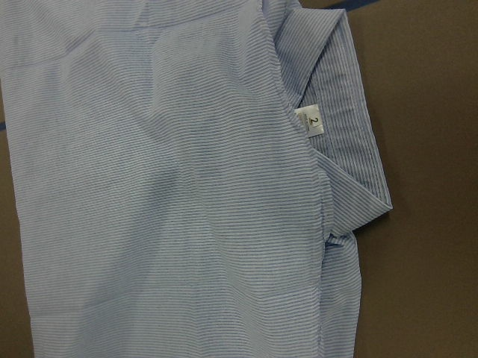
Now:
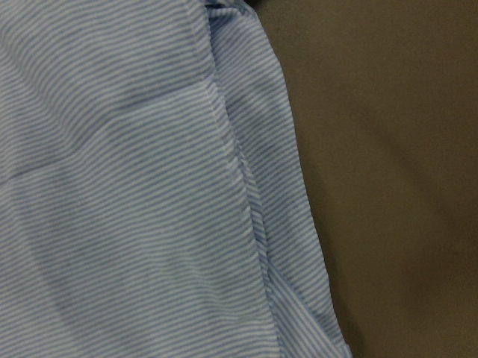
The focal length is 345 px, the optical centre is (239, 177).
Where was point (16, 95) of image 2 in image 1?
[207, 242]
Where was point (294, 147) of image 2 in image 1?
[354, 329]
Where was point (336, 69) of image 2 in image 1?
[395, 293]
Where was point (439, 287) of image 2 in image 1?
out of view
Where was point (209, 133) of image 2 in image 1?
[306, 320]
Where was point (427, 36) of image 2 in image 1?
[462, 297]
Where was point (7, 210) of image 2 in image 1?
[189, 301]
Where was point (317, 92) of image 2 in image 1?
[379, 302]
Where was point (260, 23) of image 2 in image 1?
[356, 248]
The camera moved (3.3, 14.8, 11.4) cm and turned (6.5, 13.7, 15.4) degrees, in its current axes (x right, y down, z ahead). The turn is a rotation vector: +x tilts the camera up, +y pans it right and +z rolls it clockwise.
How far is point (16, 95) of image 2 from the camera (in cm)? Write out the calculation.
In image 1: (207, 242)
Lens distortion: small
With the camera's turn undone = (207, 242) rotated by (-6.5, -13.7, -15.4) degrees = (145, 306)
Disparity in y = 306 - 95 = 211 px
Pixels from centre = 306 - 177 = 129 px
Depth = (focal length * move down - pixels from centre * move ahead) / disparity = (345 * 14.8 - 129 * 11.4) / 211 = (5106 - 1470.6) / 211 = 3635.4 / 211 = 17.2 cm
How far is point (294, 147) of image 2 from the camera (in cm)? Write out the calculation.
In image 1: (354, 329)
Lens distortion: small
With the camera's turn undone = (354, 329) rotated by (-6.5, -13.7, -15.4) degrees = (312, 341)
Disparity in y = 341 - 147 = 194 px
Pixels from centre = 341 - 177 = 164 px
Depth = (focal length * move down - pixels from centre * move ahead) / disparity = (345 * 14.8 - 164 * 11.4) / 194 = (5106 - 1869.6) / 194 = 3236.4 / 194 = 16.7 cm
